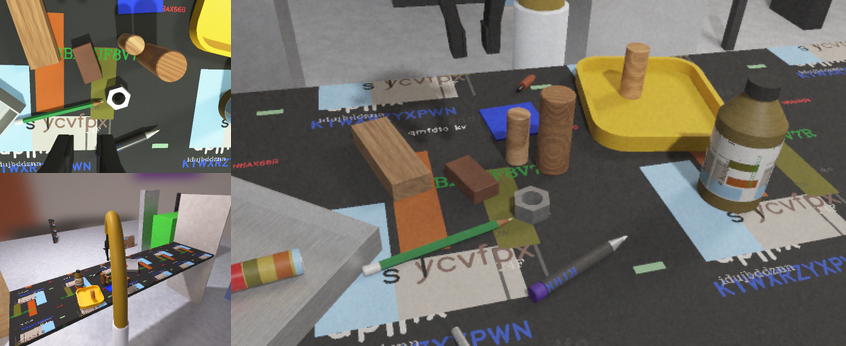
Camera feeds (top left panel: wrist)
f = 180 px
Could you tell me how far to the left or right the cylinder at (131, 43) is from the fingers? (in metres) Looks like 0.049 metres right.
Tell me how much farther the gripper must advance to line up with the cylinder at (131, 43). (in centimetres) Roughly 10.0 centimetres.
